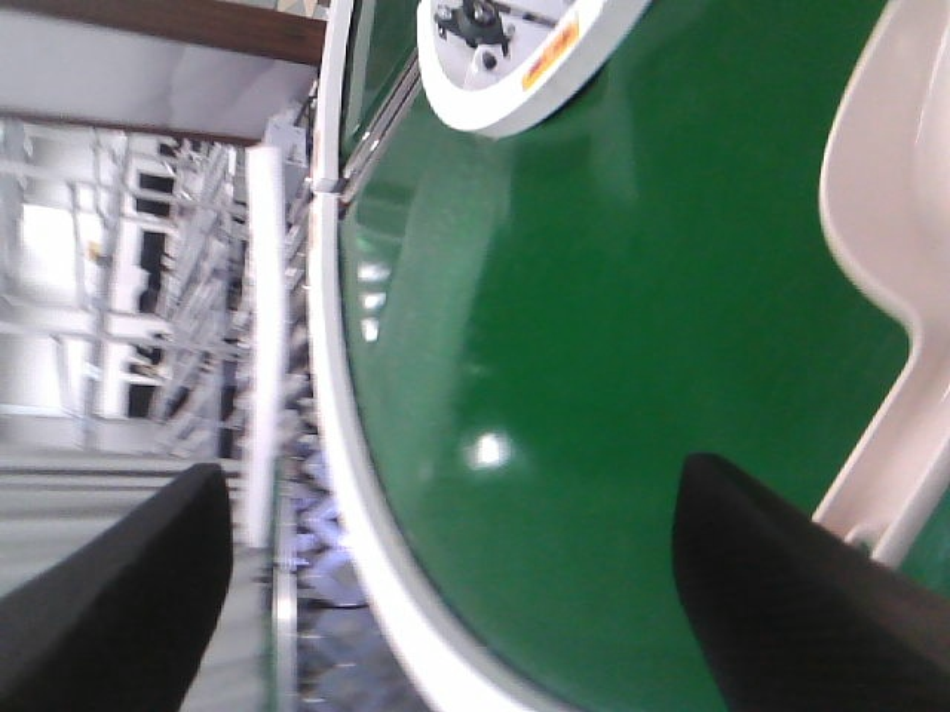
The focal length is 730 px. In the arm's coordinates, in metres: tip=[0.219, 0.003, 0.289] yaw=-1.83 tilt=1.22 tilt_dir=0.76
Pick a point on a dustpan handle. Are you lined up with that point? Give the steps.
Dustpan handle: at (906, 488)
Spot straight below the gripper: right of the image
Error right in the image ≈ -0.063 m
Error up in the image ≈ -0.006 m
Image right, in the arm's axes = (cos(yaw), sin(yaw)) = (cos(-1.83), sin(-1.83)) = (-0.256, -0.967)
Image up, in the arm's axes = (-sin(yaw), cos(yaw)) = (0.967, -0.256)
Move = error right · image right + error up · image up = -0.063 · (-0.256, -0.967) + (-0.006) · (0.967, -0.256) = (0.010, 0.062) m
Target = tip + move = (0.219, 0.003) + (0.010, 0.062) = (0.229, 0.065) m
Length of the move = √(0.010² + 0.062²) = 0.063 m
Lined up (within 0.02 m)? 0.063 ≥ 0.02, so no
